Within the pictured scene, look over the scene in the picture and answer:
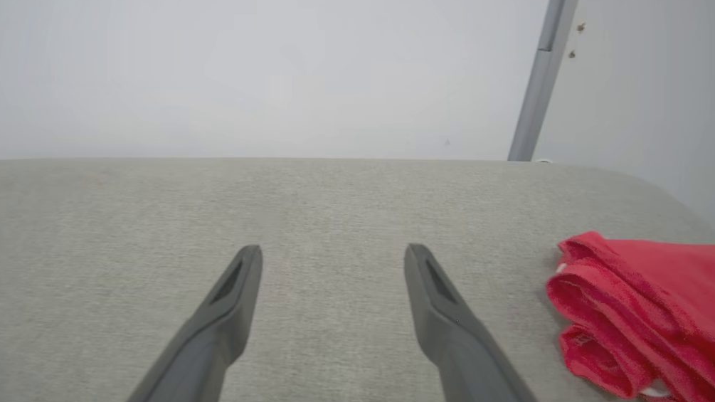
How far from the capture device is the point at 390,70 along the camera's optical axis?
0.534 metres

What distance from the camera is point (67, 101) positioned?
0.528 m

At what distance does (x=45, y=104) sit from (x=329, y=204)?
1.848 ft

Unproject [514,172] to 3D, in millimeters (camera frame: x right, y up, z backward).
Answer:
(166, 31, -389)

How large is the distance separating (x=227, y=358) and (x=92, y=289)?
225 millimetres

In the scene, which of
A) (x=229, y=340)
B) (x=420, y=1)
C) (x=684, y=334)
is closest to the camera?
(x=229, y=340)

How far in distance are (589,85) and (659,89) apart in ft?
0.365

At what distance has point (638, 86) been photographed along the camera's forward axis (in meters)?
0.565

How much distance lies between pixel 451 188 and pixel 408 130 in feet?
0.839

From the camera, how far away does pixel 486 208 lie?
325mm

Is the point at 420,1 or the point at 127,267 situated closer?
the point at 127,267

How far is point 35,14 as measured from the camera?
45.4 cm

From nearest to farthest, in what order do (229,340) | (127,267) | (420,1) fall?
(229,340) < (127,267) < (420,1)

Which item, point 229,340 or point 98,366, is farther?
point 98,366

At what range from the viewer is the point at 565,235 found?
0.972ft

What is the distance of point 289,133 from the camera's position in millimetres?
584

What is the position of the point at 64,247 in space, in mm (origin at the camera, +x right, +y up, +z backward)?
(-245, -40, -267)

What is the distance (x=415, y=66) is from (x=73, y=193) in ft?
1.558

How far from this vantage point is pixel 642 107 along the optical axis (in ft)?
1.918

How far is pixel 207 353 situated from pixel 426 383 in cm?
15.5

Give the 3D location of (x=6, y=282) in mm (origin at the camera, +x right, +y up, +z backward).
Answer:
(-267, -63, -237)

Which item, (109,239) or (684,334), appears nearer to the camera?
(684,334)

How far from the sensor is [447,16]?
19.48 inches
